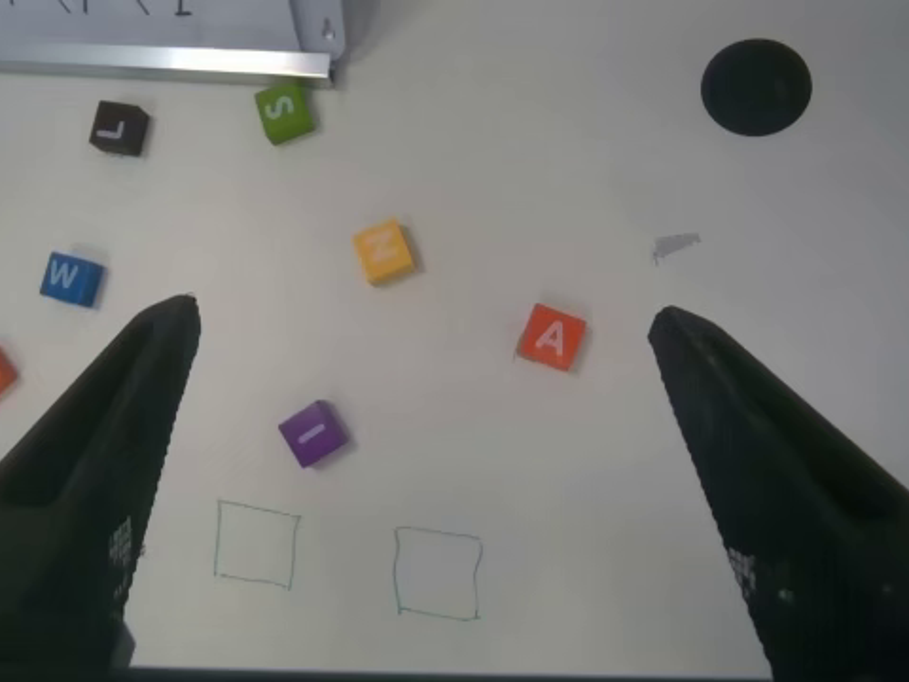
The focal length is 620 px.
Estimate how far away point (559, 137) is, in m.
0.370
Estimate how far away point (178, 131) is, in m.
0.408
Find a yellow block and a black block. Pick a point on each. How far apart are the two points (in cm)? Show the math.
Yellow block: pixel (383, 249), depth ≈ 36.3 cm
Black block: pixel (122, 120), depth ≈ 39.8 cm
Difference across the image ≈ 19.2 cm
Depth difference = 39.8 - 36.3 = 3.5 cm
Total distance = √(difference across the image² + depth difference²) = √(19.2² + 3.5²) = 19.5 cm
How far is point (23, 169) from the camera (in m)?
0.425
